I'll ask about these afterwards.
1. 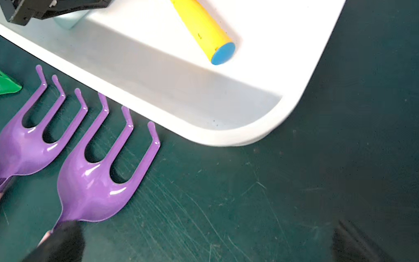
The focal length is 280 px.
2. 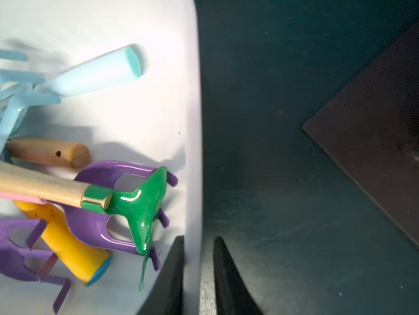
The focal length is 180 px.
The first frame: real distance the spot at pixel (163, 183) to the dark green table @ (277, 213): 9 centimetres.
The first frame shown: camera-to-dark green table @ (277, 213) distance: 21 centimetres.
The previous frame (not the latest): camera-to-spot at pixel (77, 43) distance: 30 centimetres.
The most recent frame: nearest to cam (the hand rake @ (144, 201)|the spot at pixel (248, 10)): The hand rake @ (144, 201).
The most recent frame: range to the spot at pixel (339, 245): 14 centimetres.
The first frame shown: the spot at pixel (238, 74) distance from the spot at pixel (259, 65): 2 centimetres.
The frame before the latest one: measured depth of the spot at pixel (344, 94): 22 centimetres.
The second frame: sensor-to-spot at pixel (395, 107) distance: 14 centimetres.
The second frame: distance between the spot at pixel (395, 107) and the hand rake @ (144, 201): 19 centimetres.
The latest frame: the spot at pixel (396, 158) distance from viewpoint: 14 centimetres.
